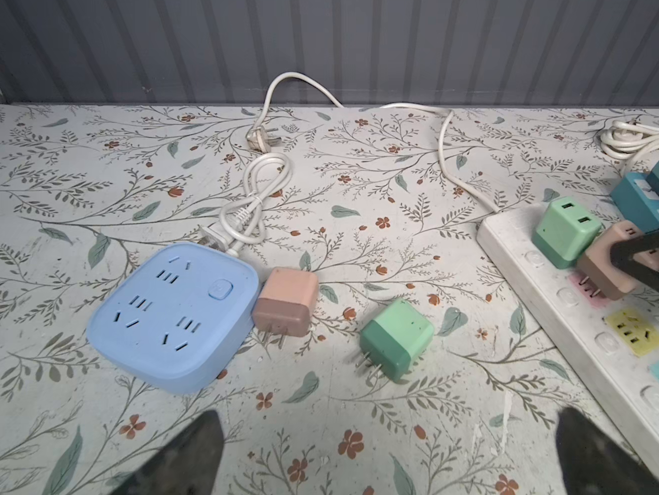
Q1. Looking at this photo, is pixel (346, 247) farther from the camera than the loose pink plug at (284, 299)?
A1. yes

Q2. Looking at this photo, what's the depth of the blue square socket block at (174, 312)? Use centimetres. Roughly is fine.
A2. 27 centimetres or so.

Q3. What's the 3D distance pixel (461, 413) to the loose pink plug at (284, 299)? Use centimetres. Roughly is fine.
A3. Somewhere around 16 centimetres.

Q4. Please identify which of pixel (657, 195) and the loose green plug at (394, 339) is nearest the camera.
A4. The loose green plug at (394, 339), I think.

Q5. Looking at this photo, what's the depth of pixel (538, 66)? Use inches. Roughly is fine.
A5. Roughly 20 inches from the viewpoint.

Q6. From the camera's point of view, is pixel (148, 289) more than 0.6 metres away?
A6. no

